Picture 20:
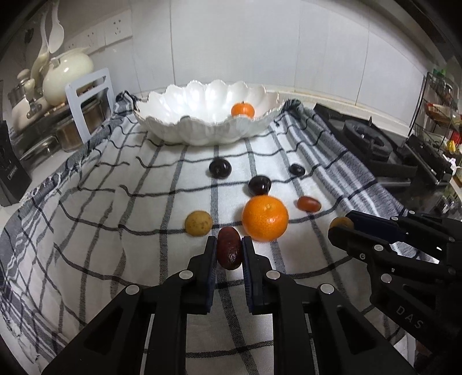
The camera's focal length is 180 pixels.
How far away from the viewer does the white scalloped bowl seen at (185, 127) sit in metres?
0.213 m
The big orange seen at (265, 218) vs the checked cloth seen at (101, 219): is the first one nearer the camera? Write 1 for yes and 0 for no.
1
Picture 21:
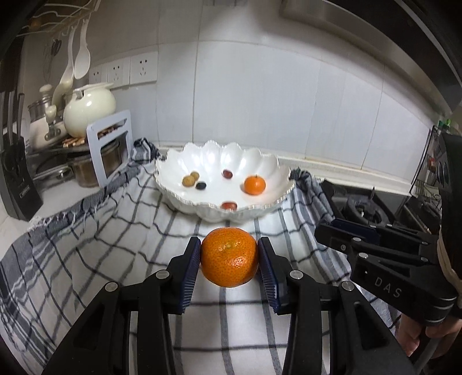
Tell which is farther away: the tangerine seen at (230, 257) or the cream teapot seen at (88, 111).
the cream teapot
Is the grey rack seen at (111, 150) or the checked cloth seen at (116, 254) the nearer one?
the checked cloth
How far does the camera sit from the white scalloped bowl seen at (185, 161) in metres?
0.414 m
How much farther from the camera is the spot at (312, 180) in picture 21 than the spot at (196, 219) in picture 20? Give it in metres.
0.247 m
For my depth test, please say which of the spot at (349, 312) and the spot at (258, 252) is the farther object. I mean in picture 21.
the spot at (258, 252)
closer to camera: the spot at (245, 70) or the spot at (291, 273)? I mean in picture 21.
the spot at (291, 273)
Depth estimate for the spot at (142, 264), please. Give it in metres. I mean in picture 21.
0.217 m
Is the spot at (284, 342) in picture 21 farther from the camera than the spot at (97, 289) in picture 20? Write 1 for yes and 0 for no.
1
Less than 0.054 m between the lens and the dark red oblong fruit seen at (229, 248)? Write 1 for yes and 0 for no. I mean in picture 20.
0
